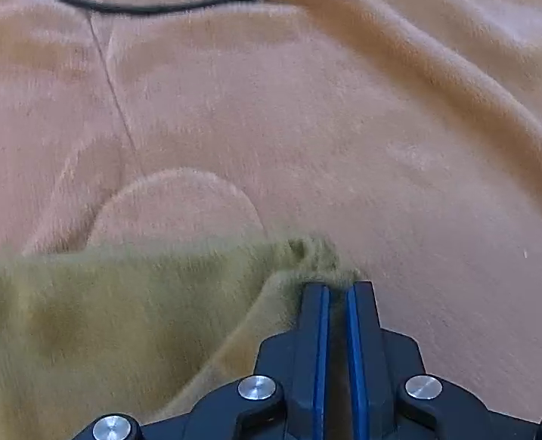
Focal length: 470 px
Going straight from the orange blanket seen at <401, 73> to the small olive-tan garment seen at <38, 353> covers 14.7 centimeters.
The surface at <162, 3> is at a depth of 16.8 centimeters.
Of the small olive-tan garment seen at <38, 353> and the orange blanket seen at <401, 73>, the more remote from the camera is the orange blanket.
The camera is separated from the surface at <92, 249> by 12.9 centimeters.
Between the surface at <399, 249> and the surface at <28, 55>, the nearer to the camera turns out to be the surface at <399, 249>.
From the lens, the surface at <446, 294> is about 12.5 centimeters away.
